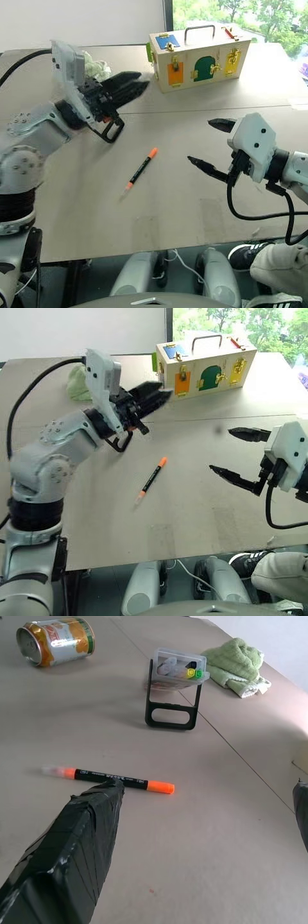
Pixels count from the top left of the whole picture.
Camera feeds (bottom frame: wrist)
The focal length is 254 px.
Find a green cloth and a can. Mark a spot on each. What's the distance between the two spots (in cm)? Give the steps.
Green cloth: at (235, 663), depth ≈ 50.1 cm
Can: at (55, 641), depth ≈ 35.9 cm
Offset across the image ≈ 28.9 cm
Depth offset = 50.1 - 35.9 = 14.2 cm
Total distance = √(offset across the image² + depth offset²) = √(28.9² + 14.2²) = 32.2 cm
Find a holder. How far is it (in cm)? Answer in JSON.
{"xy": [175, 687], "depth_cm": 38.4}
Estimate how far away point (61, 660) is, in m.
0.377
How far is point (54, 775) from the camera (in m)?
0.244
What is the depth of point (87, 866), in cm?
6.4
